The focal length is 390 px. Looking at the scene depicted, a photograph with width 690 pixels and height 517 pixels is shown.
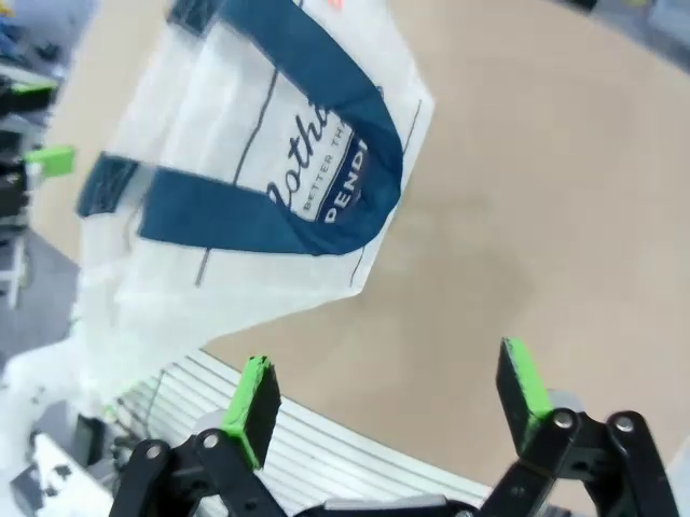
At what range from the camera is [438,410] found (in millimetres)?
433

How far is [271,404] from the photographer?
134 millimetres

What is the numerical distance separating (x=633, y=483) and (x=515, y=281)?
0.366m

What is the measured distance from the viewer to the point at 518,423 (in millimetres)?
110

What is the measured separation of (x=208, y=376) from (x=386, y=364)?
0.264 meters

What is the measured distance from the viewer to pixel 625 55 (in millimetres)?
351

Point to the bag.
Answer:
[238,215]

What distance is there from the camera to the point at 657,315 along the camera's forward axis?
1.148ft

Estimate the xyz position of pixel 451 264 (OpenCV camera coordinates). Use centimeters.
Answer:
(12.5, -0.5, 42.9)

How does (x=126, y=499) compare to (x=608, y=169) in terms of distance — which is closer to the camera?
(x=126, y=499)

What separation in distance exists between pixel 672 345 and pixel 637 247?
0.424 ft

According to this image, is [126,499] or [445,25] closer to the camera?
[126,499]

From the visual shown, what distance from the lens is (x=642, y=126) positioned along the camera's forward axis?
35.1 cm

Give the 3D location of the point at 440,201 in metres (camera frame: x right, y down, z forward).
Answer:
(0.114, -0.076, 0.433)

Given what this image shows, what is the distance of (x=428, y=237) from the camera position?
1.434 feet

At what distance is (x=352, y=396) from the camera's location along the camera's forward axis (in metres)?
0.466

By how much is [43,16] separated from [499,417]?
3866mm
